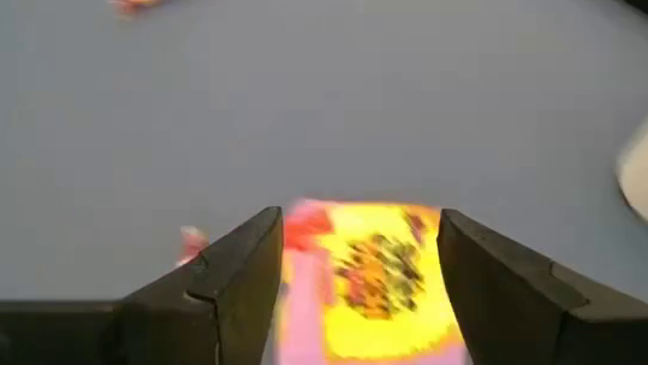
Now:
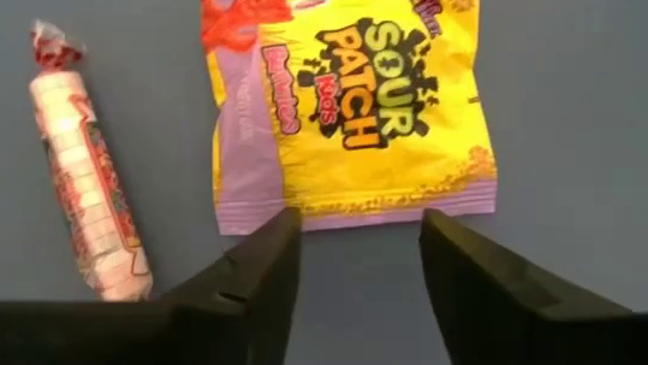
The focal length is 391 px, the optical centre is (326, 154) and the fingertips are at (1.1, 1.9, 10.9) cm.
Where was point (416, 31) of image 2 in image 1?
[410, 245]
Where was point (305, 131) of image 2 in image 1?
[340, 305]
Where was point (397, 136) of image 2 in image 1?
[398, 312]
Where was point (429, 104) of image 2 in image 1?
[419, 293]
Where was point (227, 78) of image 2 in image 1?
[295, 270]
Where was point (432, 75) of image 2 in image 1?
[421, 275]
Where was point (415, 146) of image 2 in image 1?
[409, 319]
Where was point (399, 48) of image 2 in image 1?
[401, 256]
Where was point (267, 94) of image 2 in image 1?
[318, 281]
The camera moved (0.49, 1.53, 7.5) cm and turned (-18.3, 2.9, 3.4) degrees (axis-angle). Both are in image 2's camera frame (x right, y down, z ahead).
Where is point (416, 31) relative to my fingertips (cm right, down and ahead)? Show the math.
In image 1: (410, 245)
Lens distortion: small
With the camera's turn undone = (410, 245) rotated by (18.3, -2.9, -3.4) degrees = (389, 114)
Disparity in y = 114 - 31 = 83 px
Pixels from centre = 114 - 154 = -40 px
Depth = (focal length * move down - pixels from centre * move ahead) / disparity = (391 * 1.53 - (-40) * 7.5) / 83 = (598.23 - (-300)) / 83 = 898.23 / 83 = 10.8 cm
Right of the camera = (x - centre x) * depth / focal length = (416 - 326) * 10.8 / 391 = 2.5 cm
Down from the camera = (y - centre y) * depth / focal length = (31 - 154) * 10.8 / 391 = -3.4 cm
Offset = (right, down, depth) - fingertips = (2.5, -3.4, 10.8) - (1.1, 1.9, 10.9) = (1.4, -5.3, -0.1) cm
If I closed now, would that point be between the fingertips? no
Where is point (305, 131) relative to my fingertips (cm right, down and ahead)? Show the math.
In image 1: (340, 305)
Lens distortion: small
With the camera's turn undone = (340, 305) rotated by (18.3, -2.9, -3.4) degrees = (325, 173)
Disparity in y = 173 - 131 = 42 px
Pixels from centre = 173 - 154 = 19 px
Depth = (focal length * move down - pixels from centre * move ahead) / disparity = (391 * 1.53 - 19 * 7.5) / 42 = (598.23 - 142.5) / 42 = 455.73 / 42 = 10.9 cm
Right of the camera = (x - centre x) * depth / focal length = (305 - 326) * 10.9 / 391 = -0.6 cm
Down from the camera = (y - centre y) * depth / focal length = (131 - 154) * 10.9 / 391 = -0.6 cm
Offset = (right, down, depth) - fingertips = (-0.6, -0.6, 10.9) - (1.1, 1.9, 10.9) = (-1.7, -2.5, 0.0) cm
If I closed now, would that point be between the fingertips? no
